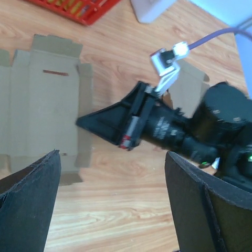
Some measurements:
Operator: Which has the larger distance to the camera, point (180,37) or point (53,141)?
Robot: point (180,37)
Operator: Compute the depth difference, point (62,42) minus point (175,58). Answer in mm.
Robot: 75
Operator: Distance from point (27,78) to point (165,73), in mm?
Robot: 212
Operator: Not the pixel distance, the real one: how far is point (175,58) from point (180,37), in mm?
Robot: 382
